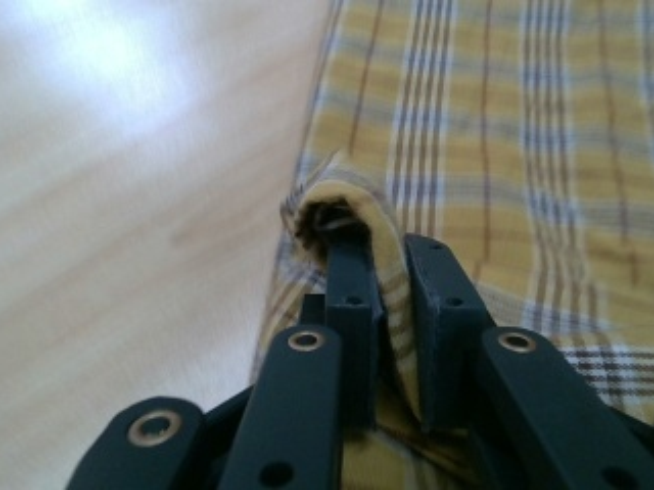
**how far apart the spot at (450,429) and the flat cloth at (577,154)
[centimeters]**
13.5

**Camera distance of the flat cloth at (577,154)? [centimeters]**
16.7

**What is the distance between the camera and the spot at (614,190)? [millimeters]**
159

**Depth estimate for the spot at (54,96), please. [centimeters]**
18.1

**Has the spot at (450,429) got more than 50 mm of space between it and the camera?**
yes

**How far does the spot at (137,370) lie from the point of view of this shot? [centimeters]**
12.3

